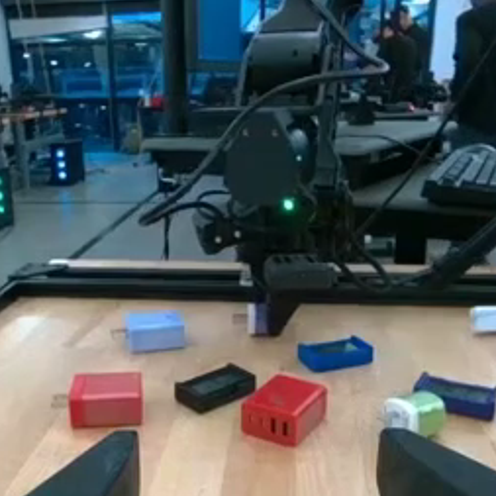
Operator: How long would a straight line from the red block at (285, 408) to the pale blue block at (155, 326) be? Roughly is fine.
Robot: 21 centimeters.
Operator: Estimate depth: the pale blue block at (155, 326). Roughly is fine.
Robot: 63 centimeters.
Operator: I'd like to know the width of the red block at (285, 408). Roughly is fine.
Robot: 6 centimeters.
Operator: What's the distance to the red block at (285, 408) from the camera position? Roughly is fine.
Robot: 46 centimeters.
